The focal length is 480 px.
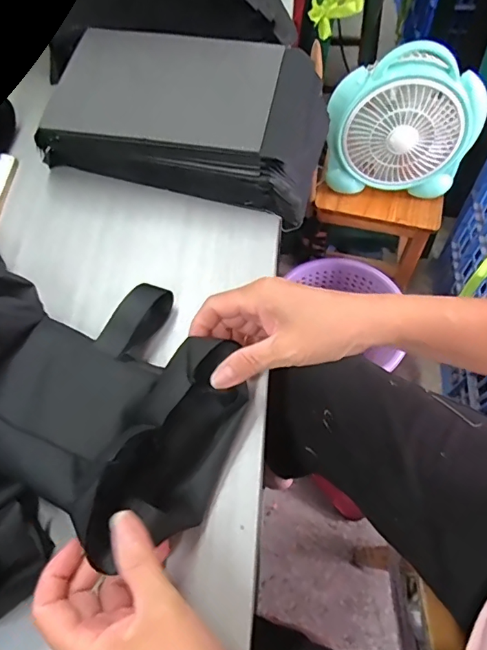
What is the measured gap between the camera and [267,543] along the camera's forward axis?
1026 mm

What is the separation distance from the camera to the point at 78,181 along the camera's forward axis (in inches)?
20.42

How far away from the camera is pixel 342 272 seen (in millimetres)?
1002

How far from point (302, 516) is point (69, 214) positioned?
2.679 feet

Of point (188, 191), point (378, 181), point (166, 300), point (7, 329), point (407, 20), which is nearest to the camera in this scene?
point (7, 329)

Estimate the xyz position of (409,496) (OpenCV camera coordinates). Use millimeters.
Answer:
(153, 158, 444)

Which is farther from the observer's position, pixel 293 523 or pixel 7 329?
pixel 293 523

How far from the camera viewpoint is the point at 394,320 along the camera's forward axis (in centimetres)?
34.4

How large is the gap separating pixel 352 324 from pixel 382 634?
867mm

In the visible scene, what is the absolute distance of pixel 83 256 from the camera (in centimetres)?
47.7

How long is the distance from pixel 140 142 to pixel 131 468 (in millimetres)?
299

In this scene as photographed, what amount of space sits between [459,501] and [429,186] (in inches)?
22.88

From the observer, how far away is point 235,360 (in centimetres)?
35.7

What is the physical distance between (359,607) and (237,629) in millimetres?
763

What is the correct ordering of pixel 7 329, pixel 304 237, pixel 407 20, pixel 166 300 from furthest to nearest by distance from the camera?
pixel 407 20, pixel 304 237, pixel 166 300, pixel 7 329

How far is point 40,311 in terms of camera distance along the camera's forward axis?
404 millimetres

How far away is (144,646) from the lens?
263mm

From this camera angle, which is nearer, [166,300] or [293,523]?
[166,300]

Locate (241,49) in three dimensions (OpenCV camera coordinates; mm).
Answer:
(-2, -287, 499)

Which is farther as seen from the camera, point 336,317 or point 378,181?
point 378,181

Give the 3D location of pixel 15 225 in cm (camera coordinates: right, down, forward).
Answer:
(-23.5, -10.3, 49.4)

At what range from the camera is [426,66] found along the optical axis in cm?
68.6

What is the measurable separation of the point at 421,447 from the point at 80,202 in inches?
16.49
